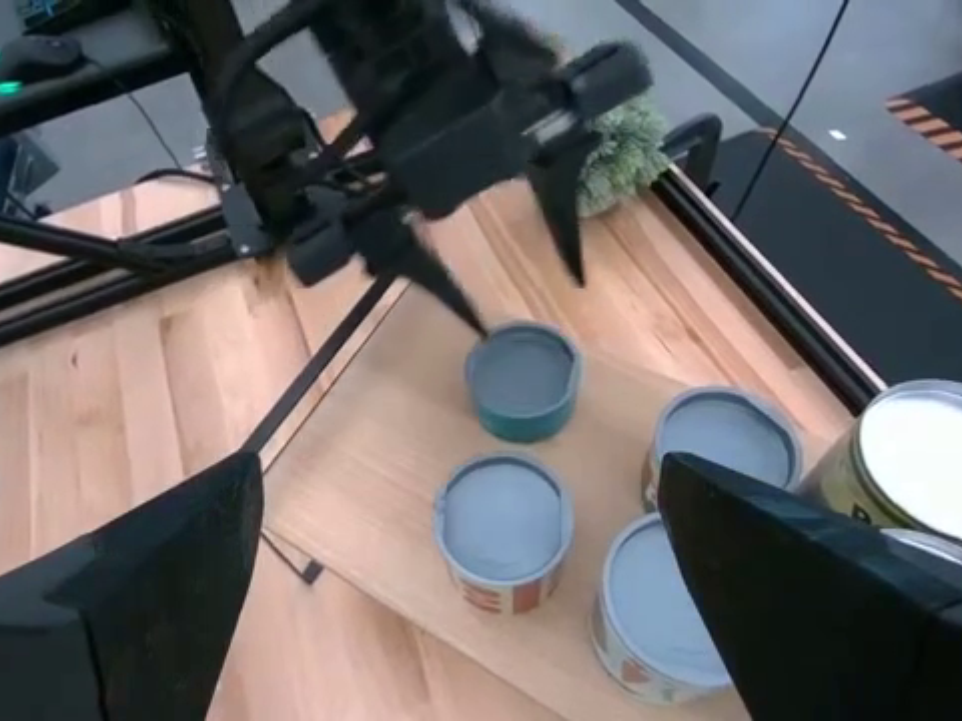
<question>In the direction the gripper is pointing, how far off is the blue-lidded can seen at column 524, row 369? Tell me briefly.</question>
<answer>25 cm ahead.</answer>
<question>Still short of the grey-blue lid seen at column 720, row 423 after the jaws advance 30 cm straight ahead? (yes/no)</question>
<answer>no</answer>
<question>In this picture, the blue-lidded can seen at column 524, row 369 is left of the gripper or right? Tell me briefly.</question>
<answer>Right, as far as I can tell.</answer>
